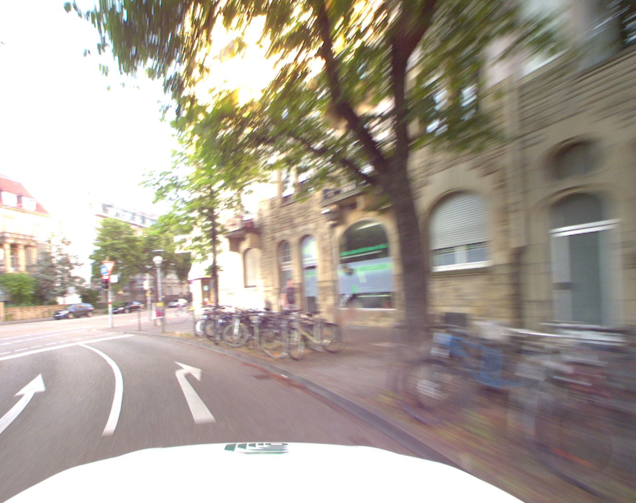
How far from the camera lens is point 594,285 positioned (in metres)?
8.53

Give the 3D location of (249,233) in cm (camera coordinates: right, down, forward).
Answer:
(-348, -88, 1884)

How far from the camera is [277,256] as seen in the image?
18.4 m

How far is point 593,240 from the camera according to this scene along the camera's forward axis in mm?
8569

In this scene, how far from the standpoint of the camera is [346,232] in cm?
1557

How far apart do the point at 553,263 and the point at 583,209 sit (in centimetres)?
116

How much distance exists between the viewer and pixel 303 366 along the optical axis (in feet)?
24.5

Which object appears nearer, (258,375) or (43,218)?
(258,375)

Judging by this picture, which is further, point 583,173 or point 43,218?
point 43,218

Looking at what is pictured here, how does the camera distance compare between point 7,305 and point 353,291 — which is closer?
point 353,291

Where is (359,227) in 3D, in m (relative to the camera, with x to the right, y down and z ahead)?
(1.36, -0.82, 14.90)

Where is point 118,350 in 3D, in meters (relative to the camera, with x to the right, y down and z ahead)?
(-6.21, 2.99, 11.01)

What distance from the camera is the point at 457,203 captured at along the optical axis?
11.3m

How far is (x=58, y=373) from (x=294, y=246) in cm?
1104

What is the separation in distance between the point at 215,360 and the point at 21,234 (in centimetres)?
4777

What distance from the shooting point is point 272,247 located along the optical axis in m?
18.5

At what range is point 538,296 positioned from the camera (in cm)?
913

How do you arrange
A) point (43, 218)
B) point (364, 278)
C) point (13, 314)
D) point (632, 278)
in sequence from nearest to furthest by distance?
1. point (632, 278)
2. point (364, 278)
3. point (13, 314)
4. point (43, 218)

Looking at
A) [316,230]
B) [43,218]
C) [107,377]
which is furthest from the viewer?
[43,218]

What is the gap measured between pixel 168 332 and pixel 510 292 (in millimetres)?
12160

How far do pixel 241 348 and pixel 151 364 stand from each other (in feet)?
8.11

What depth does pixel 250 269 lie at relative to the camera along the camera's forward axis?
65.8 feet

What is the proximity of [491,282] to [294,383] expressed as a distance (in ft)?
18.7
